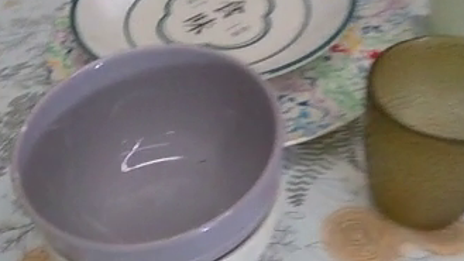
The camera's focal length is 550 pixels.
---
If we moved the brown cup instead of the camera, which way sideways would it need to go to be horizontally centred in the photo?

left

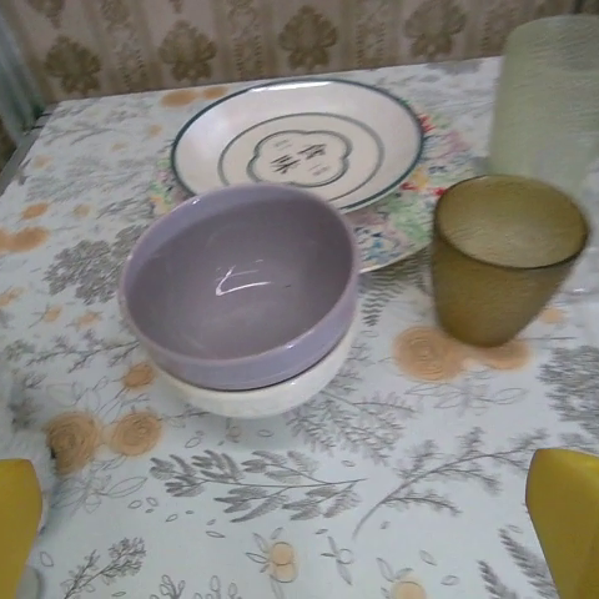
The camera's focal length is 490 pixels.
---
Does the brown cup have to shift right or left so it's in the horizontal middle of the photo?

left

